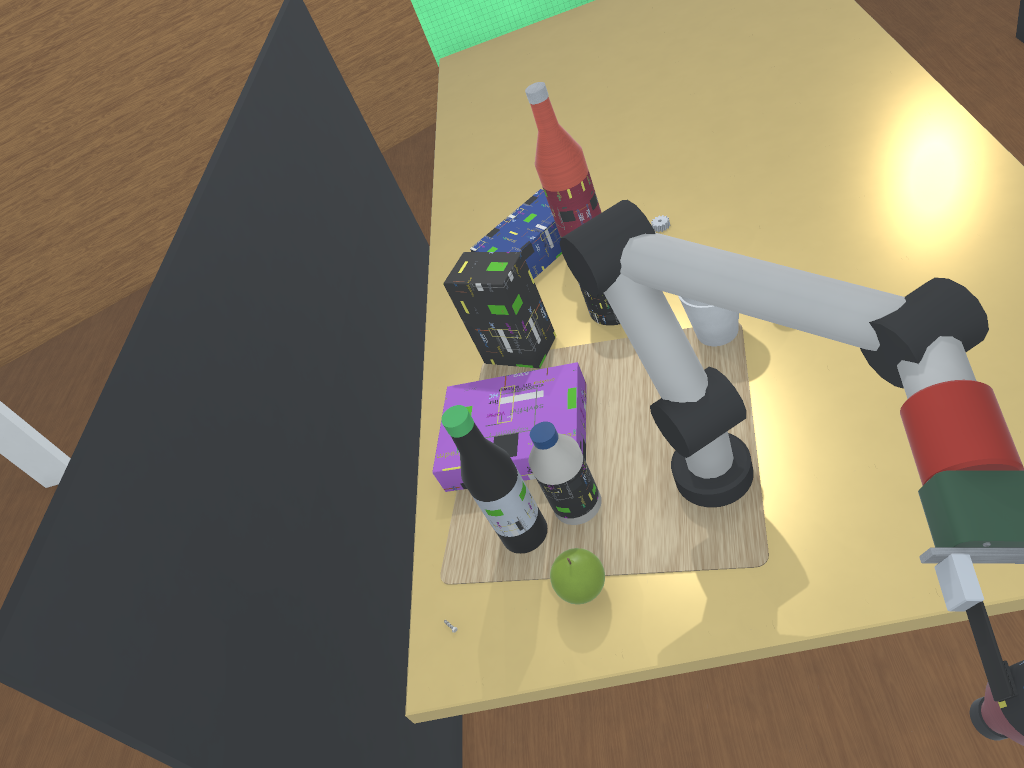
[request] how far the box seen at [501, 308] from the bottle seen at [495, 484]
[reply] Approx. 314 mm.
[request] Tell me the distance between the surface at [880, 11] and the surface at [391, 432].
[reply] Approx. 2821 mm.
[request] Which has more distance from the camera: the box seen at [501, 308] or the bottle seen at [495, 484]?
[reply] The box.
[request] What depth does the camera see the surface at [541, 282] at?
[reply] Approx. 1279 mm.
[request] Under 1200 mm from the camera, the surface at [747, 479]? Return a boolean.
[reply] True
